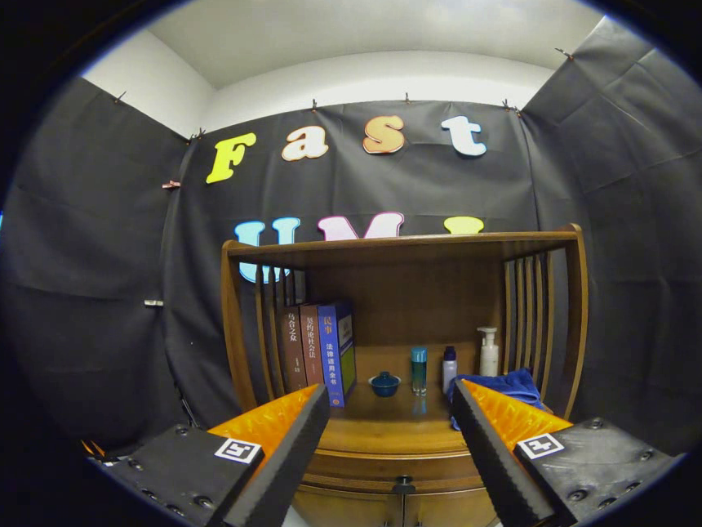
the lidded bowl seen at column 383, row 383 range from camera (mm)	546
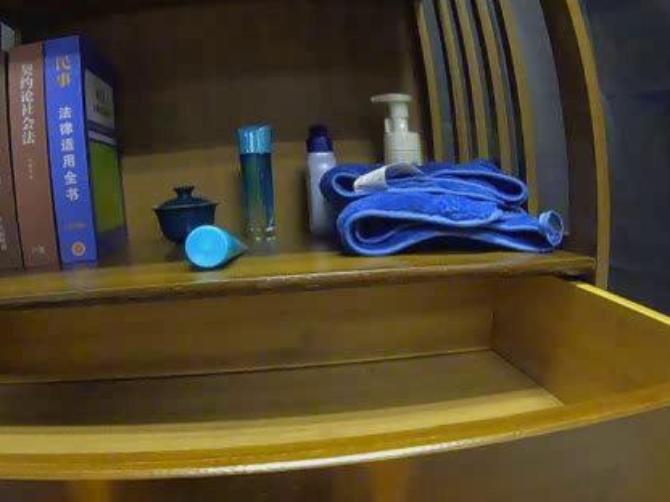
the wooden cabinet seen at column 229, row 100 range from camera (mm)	640
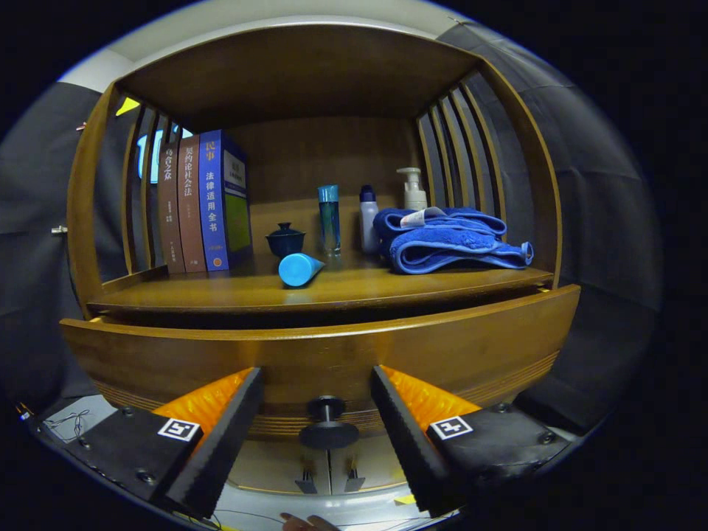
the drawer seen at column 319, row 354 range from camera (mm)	126
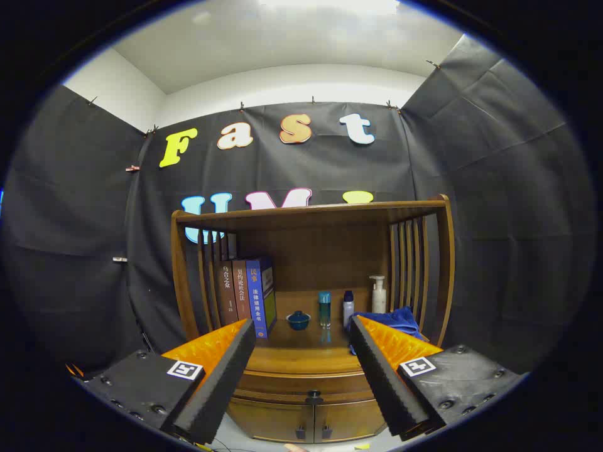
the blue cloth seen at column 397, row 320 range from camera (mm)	417
